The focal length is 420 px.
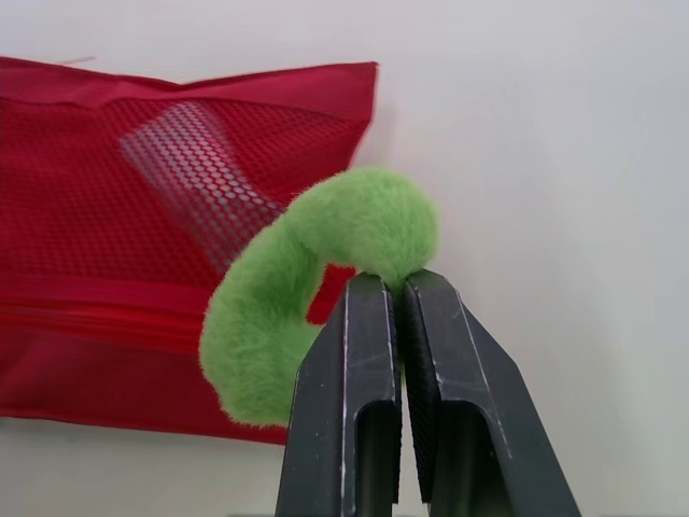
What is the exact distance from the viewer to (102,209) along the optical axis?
19.4 centimetres

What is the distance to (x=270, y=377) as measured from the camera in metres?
0.09

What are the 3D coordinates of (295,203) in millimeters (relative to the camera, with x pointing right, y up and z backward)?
(-12, 14, -110)

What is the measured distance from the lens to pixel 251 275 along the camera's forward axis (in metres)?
0.10

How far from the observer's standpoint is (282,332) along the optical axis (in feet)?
0.32

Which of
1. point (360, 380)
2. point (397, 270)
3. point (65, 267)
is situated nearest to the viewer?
point (360, 380)

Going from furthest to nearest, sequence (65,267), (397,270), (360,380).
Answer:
(65,267), (397,270), (360,380)

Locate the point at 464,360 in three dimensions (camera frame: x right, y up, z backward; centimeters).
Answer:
(1.8, -1.6, -6.3)

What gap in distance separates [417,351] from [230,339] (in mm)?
46

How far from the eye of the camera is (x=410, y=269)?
8.6 centimetres

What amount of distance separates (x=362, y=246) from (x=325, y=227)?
13 millimetres

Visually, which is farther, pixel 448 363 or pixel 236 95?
pixel 236 95

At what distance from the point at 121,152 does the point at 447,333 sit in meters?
0.20

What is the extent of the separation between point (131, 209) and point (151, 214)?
0.034ft

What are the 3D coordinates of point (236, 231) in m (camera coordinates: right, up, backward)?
(-0.046, 0.011, -0.180)

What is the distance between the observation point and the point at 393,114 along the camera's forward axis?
9.87 inches

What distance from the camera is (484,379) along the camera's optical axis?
6.0cm

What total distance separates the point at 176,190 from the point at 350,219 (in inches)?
5.04

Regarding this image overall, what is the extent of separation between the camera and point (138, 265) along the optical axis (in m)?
0.18

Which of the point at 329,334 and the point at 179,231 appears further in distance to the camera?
the point at 179,231

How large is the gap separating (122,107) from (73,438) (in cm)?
16.4

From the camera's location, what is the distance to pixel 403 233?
0.09 meters

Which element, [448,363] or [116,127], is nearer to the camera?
[448,363]
